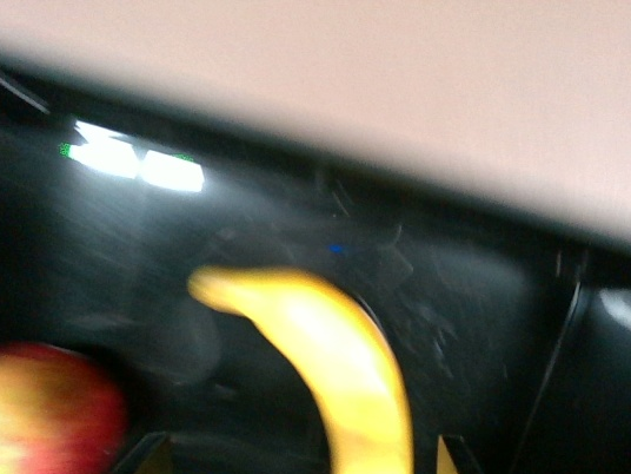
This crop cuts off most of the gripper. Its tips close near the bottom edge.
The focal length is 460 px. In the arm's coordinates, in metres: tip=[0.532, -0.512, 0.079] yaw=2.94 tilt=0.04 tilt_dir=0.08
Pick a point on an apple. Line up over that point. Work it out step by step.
Apple: at (24, 426)
Going straight down, the gripper lands at: (318, 395)
Gap right in the image ~ -0.109 m
Gap up in the image ~ 0.010 m (measured parallel to the ground, though from here the point appears below the landing spot)
Image right, in the arm's axes = (cos(yaw), sin(yaw)) = (cos(2.94), sin(2.94)) = (-0.980, 0.200)
Image up, in the arm's axes = (-sin(yaw), cos(yaw)) = (-0.200, -0.980)
Move = gap right * image right + gap up * image up = -0.109 * (-0.980, 0.200) + 0.010 * (-0.200, -0.980) = (0.105, -0.032) m
Target = tip + move = (0.532, -0.512) + (0.105, -0.032) = (0.637, -0.544) m
Length of the move = sqrt(0.105**2 + (-0.032)**2) = 0.110 m
Lined up to begin with (within 0.02 m)? 0.110 >= 0.02, so no
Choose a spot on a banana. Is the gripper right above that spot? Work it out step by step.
Banana: at (353, 402)
Going straight down, the gripper lands at: (318, 395)
Gap right in the image ~ 0.018 m
Gap up in the image ~ 0.009 m
Image right, in the arm's axes = (cos(yaw), sin(yaw)) = (cos(2.94), sin(2.94)) = (-0.980, 0.200)
Image up, in the arm's axes = (-sin(yaw), cos(yaw)) = (-0.200, -0.980)
Move = gap right * image right + gap up * image up = 0.018 * (-0.980, 0.200) + 0.009 * (-0.200, -0.980) = (-0.019, -0.005) m
Target = tip + move = (0.532, -0.512) + (-0.019, -0.005) = (0.513, -0.517) m
Length of the move = sqrt((-0.019)**2 + (-0.005)**2) = 0.01965 m
Lined up (within 0.02 m)? 0.01965 < 0.02, so yes
